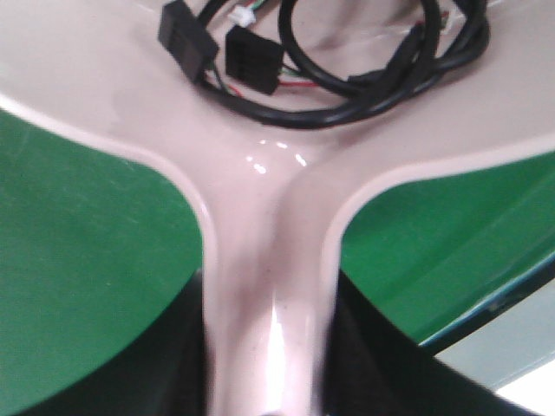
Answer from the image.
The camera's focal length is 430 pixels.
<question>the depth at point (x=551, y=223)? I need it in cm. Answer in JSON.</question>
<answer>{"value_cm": 18.0}</answer>
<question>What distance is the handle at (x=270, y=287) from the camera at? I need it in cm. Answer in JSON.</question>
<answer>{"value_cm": 10.7}</answer>
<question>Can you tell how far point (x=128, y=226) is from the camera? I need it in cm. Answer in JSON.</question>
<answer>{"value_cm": 21.3}</answer>
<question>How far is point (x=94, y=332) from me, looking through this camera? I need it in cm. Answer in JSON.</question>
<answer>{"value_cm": 27.0}</answer>
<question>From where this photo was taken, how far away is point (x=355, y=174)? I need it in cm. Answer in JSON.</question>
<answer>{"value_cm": 11.4}</answer>
